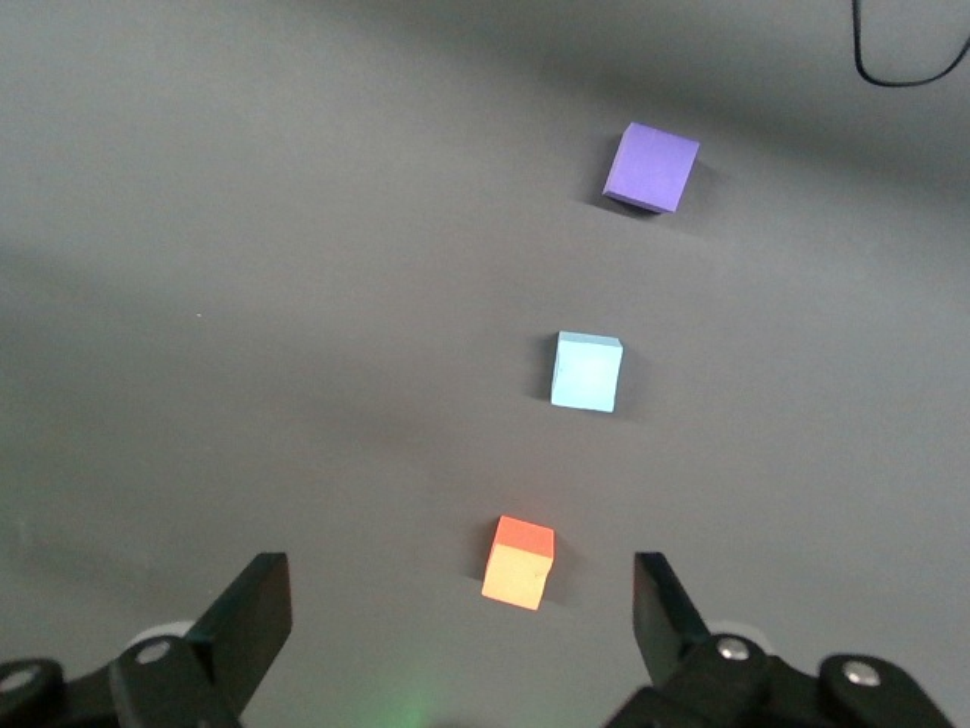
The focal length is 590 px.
Would you mind estimating how wide the sky-blue cube near 587,357 is? Use centimetres.
5.8
Width across the purple block near 655,160, please. Use centimetres.
6.3
I need the width of the orange block near 520,560. Use centimetres.
6.2
